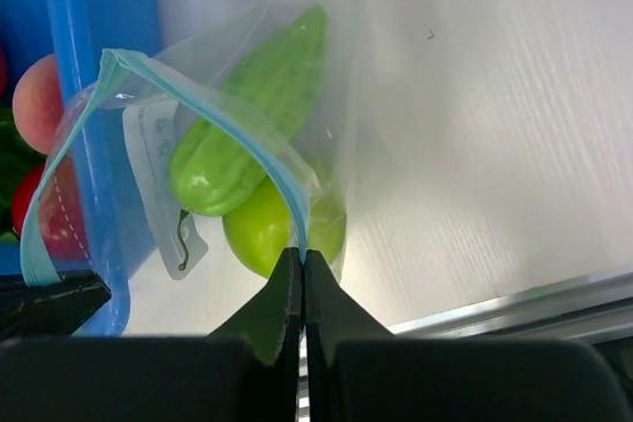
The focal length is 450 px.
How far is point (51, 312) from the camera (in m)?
0.187
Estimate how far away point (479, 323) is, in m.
0.330
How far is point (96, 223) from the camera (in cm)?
23.0
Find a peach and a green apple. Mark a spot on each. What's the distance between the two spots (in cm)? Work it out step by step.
Peach: at (38, 100), depth ≈ 27.4 cm
Green apple: at (256, 229), depth ≈ 23.3 cm
Offset across the image ≈ 16.0 cm
Depth offset = 27.4 - 23.3 = 4.1 cm
Total distance = √(offset across the image² + depth offset²) = √(16.0² + 4.1²) = 16.5 cm
